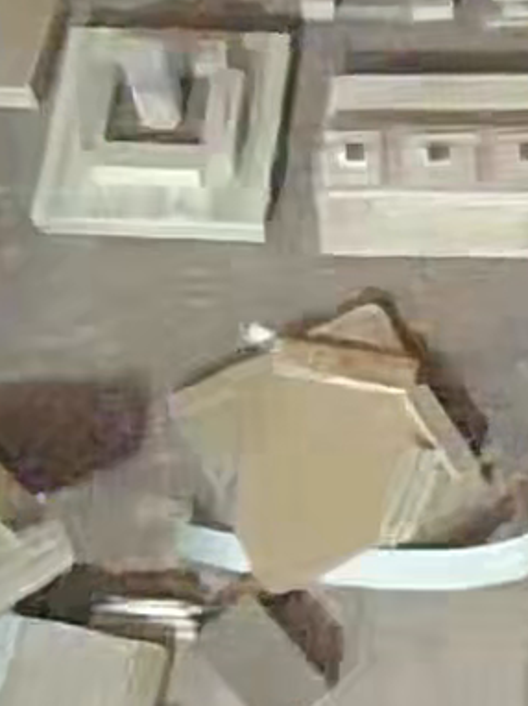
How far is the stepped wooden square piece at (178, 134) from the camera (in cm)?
64.4
